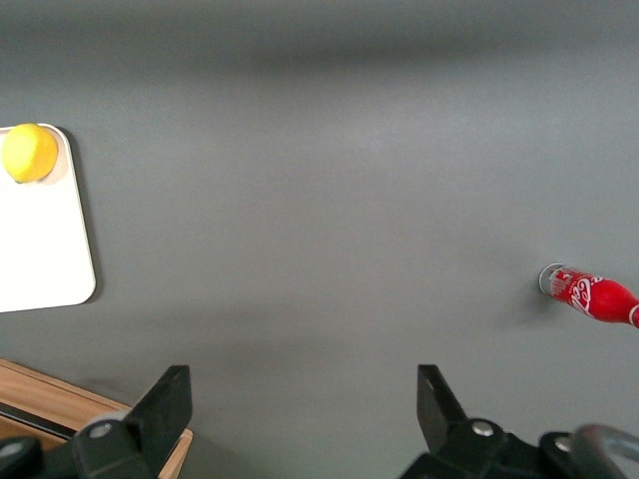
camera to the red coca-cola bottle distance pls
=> Roughly 454 millimeters from the viewpoint.
